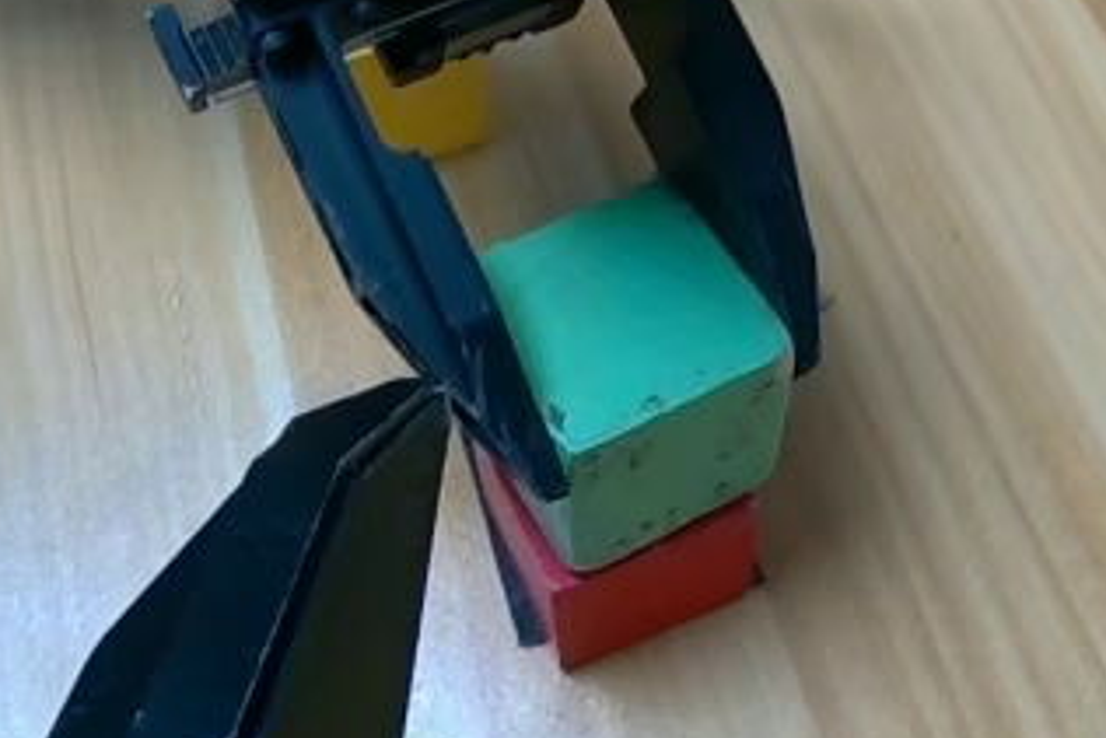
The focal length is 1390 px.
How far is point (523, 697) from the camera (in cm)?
26.1
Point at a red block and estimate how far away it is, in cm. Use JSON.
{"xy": [691, 575], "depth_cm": 25.4}
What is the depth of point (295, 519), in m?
0.097
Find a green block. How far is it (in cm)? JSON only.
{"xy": [652, 348], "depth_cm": 21.3}
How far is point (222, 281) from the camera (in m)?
0.311
